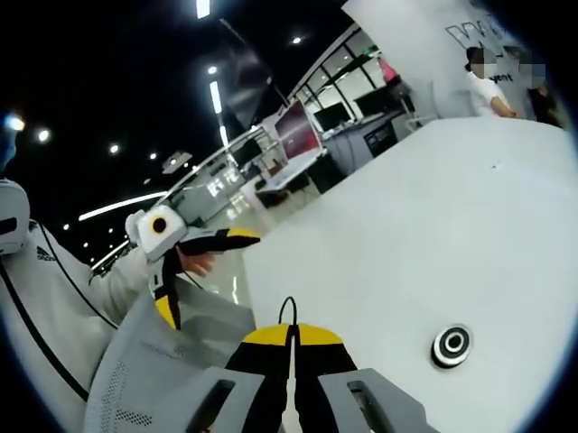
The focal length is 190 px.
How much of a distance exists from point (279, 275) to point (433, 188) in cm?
38.2

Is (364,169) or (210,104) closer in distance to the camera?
(364,169)

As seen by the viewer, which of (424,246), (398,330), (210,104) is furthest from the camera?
(210,104)

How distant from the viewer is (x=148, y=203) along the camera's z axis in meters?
4.071

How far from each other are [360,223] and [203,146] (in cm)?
492.3

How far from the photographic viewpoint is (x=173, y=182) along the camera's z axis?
444.9 cm

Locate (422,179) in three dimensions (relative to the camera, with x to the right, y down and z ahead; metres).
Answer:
(0.311, -0.118, 0.366)

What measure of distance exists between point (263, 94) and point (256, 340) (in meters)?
0.680

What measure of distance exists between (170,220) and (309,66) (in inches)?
171.53

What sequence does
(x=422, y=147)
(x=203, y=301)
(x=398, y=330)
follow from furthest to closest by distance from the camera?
(x=422, y=147)
(x=203, y=301)
(x=398, y=330)

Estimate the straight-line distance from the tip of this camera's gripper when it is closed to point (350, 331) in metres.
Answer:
0.118

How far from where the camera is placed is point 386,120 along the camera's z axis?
1.705 metres

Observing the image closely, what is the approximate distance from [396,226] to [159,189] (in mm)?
5577

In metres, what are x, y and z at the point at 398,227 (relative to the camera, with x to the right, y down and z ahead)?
(0.189, -0.003, 0.299)

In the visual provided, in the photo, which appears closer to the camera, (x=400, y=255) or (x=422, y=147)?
(x=400, y=255)

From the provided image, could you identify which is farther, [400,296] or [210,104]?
[210,104]

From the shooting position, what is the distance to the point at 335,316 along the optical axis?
232 mm

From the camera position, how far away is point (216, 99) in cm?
263.3

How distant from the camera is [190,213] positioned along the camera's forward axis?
184.02 inches

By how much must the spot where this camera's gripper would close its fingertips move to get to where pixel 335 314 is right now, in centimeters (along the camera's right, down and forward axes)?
(5.6, 5.3, 11.0)

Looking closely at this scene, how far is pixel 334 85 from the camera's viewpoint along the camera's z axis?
3.021 metres

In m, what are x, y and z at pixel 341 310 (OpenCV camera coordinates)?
(0.068, 0.109, 0.234)

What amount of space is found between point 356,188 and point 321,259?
28.3cm

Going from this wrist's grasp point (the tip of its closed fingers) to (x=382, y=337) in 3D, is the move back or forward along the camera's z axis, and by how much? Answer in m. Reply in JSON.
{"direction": "forward", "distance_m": 0.043}

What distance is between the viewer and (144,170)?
3.273 metres

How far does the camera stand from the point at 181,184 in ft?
14.530

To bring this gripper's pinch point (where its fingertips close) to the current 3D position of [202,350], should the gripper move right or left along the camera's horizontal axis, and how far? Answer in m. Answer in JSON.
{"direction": "left", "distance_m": 0.147}
